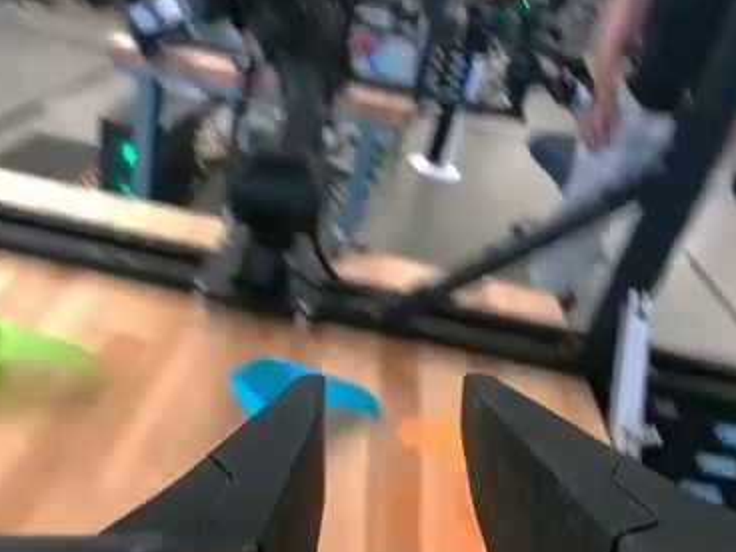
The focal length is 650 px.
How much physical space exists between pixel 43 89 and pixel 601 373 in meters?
4.004

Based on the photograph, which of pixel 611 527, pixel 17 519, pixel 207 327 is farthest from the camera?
pixel 207 327

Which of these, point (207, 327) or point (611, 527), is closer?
point (611, 527)

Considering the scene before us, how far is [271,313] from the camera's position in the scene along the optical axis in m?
0.681

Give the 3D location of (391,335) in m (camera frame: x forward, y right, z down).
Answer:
(0.698, 0.024, 0.064)

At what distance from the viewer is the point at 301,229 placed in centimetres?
64.4

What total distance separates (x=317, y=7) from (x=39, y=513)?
0.385 metres

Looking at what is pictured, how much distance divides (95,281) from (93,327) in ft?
0.277

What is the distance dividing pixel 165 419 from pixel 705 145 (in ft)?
1.698

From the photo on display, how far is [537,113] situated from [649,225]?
129.5 cm

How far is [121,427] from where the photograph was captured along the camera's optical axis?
49.7cm

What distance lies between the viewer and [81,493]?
43.5 centimetres

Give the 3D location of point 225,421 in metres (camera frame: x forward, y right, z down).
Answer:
(0.530, -0.119, 0.120)

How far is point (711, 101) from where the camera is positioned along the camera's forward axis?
56.3cm

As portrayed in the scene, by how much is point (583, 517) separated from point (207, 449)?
471 millimetres

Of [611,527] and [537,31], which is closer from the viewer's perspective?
[611,527]

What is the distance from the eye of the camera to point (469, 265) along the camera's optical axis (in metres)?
0.674

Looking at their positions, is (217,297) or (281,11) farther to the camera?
(217,297)

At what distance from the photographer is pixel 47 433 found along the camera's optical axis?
0.474m

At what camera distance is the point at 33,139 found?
10.323 feet

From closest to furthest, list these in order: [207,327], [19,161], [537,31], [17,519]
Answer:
[17,519]
[207,327]
[537,31]
[19,161]

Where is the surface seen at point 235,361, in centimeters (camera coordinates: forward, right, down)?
(60.3, -12.6, 8.0)

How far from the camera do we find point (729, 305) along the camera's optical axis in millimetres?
2859
